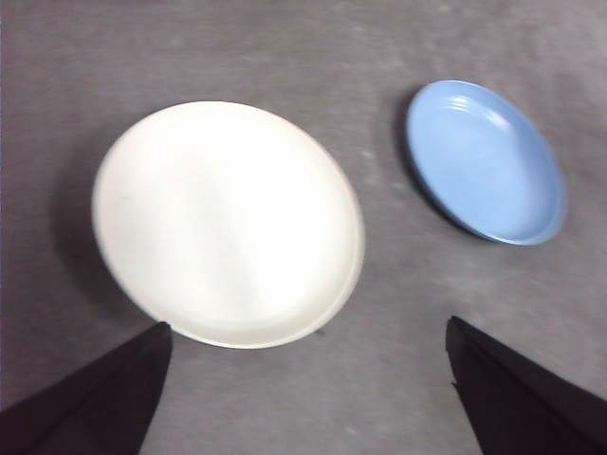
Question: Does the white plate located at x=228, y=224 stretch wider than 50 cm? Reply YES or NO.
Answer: NO

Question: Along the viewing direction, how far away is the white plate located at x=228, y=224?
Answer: 34.9 cm

